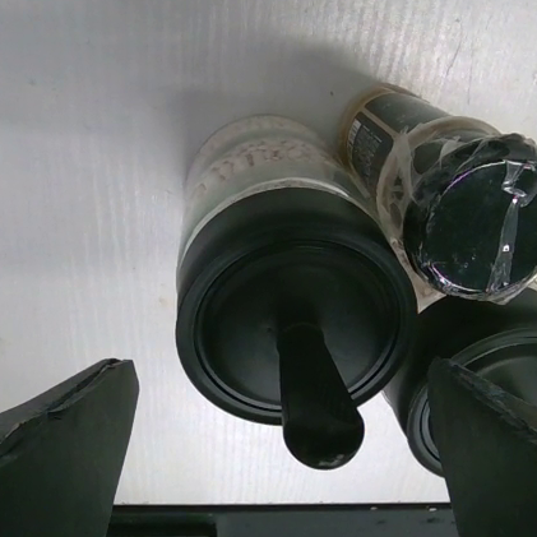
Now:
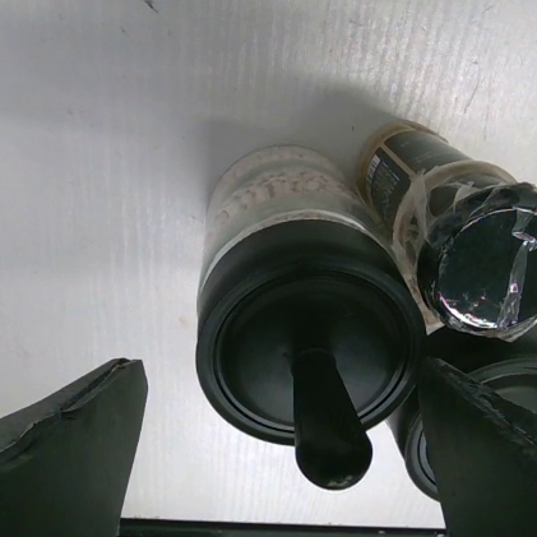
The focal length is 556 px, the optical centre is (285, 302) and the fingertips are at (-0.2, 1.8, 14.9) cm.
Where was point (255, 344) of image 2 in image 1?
[238, 320]
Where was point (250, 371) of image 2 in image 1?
[233, 349]
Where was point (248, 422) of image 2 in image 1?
[233, 403]
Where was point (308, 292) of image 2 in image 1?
[290, 263]
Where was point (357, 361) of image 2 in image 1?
[345, 334]
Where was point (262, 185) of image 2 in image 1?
[240, 155]
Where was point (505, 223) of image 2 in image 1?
[495, 177]
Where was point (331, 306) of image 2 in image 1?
[315, 277]
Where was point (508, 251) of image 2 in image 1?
[498, 208]
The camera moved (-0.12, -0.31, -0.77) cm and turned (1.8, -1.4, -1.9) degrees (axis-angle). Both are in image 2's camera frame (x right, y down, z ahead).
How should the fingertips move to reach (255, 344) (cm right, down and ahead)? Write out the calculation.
Match in image 1: (238, 320)
Lens distortion: small
With the camera's turn undone = (238, 320) rotated by (-1.8, 1.4, 1.9) degrees = (251, 336)
Parallax in y = 336 - 344 = -8 px, too small to triangulate
Depth by eye ≈ 13.9 cm
Right of the camera = (x - centre x) · depth / focal length = (255 - 285) · 13.9 / 556 = -0.8 cm
Down from the camera = (y - centre y) · depth / focal length = (344 - 302) · 13.9 / 556 = 1.1 cm
From the fingertips = (right, down, depth) - fingertips = (-0.8, 1.1, 13.9) - (-0.2, 1.8, 14.9) = (-0.6, -0.7, -1.0) cm
Is that point where the fingertips would close? maybe
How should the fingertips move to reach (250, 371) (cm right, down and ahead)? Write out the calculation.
Match in image 1: (233, 349)
Lens distortion: small
With the camera's turn undone = (233, 349) rotated by (-1.8, 1.4, 1.9) degrees = (245, 365)
Parallax in y = 365 - 371 = -6 px, too small to triangulate
Depth by eye ≈ 14.3 cm
Right of the camera = (x - centre x) · depth / focal length = (250 - 285) · 14.3 / 556 = -0.9 cm
Down from the camera = (y - centre y) · depth / focal length = (371 - 302) · 14.3 / 556 = 1.8 cm
From the fingertips = (right, down, depth) - fingertips = (-0.9, 1.8, 14.3) - (-0.2, 1.8, 14.9) = (-0.7, 0.0, -0.6) cm
Is that point where the fingertips would close? yes
